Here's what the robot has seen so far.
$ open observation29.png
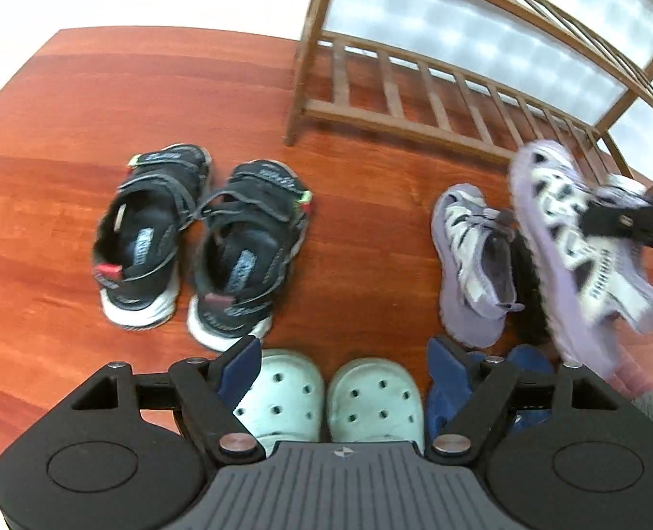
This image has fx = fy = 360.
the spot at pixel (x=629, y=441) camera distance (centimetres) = 4.8
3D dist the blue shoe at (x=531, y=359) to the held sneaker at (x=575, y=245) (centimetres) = 17.3
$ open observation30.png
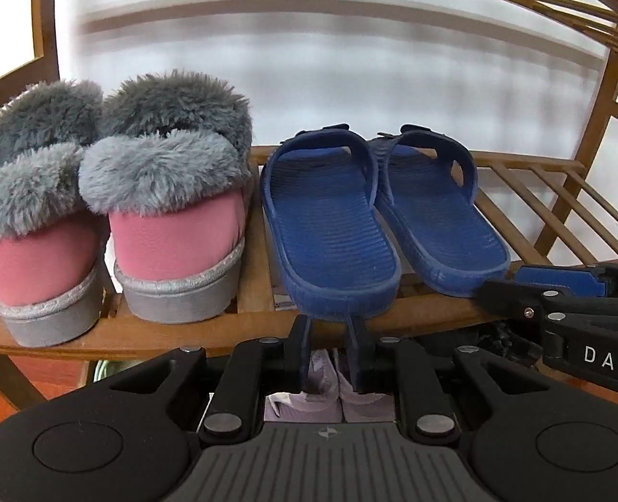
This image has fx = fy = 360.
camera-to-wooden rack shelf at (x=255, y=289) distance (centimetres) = 20.5
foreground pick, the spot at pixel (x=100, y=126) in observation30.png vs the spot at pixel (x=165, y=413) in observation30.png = spot at pixel (x=165, y=413) in observation30.png
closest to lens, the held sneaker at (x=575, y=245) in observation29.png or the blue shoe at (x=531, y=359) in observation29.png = held sneaker
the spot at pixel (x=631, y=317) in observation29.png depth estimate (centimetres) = 17.0
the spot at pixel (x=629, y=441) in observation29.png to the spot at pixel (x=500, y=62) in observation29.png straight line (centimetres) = 71.4
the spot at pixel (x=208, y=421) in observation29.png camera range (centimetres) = 7.1
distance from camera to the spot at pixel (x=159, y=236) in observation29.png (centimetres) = 29.6
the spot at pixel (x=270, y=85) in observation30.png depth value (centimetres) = 34.7
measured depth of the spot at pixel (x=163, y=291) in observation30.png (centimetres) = 16.3
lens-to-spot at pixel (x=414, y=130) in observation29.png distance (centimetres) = 41.4
